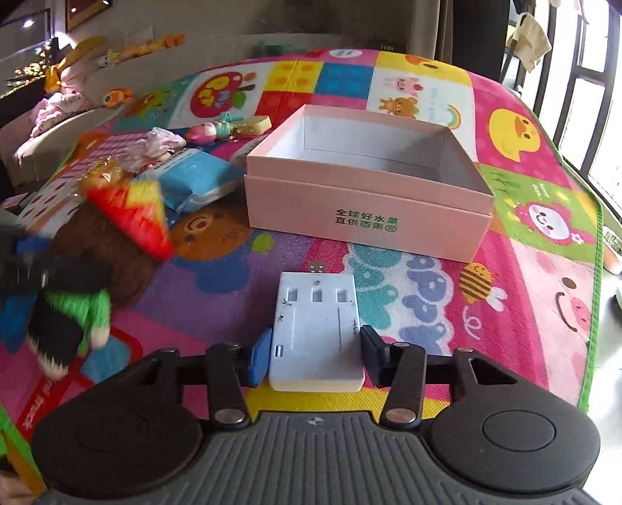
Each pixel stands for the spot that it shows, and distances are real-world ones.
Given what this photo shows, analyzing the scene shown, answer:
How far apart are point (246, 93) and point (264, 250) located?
416mm

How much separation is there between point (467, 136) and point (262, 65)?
430 mm

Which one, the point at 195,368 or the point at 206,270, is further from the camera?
the point at 206,270

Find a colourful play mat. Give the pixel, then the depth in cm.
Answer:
(524, 201), 32.9 cm

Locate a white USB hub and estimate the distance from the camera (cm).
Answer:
(317,326), 13.2 cm

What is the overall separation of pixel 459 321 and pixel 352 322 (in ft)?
0.33

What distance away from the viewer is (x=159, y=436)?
0.04 m

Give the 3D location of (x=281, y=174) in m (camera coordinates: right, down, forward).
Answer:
(-0.026, -0.068, 0.214)

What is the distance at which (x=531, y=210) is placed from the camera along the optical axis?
1.038ft

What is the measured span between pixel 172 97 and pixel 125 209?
1.818ft

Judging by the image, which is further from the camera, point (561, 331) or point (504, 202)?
point (504, 202)

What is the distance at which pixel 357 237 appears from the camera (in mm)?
235

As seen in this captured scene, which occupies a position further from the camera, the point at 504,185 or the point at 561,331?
the point at 504,185

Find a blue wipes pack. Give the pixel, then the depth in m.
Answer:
[198,178], 0.247 m

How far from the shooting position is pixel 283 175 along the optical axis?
0.702ft

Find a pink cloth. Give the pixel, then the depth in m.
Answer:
(155, 143), 0.290 m

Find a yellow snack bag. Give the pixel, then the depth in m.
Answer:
(101, 171), 0.283 m

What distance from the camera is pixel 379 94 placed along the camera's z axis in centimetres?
44.8

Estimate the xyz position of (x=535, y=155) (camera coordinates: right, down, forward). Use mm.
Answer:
(405, -200, 393)

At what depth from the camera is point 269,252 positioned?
23.1 cm

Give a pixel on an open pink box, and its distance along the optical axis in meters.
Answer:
[365, 187], 0.205 meters

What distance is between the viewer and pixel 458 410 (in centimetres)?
5.4

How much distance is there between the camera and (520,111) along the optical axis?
40.7 cm
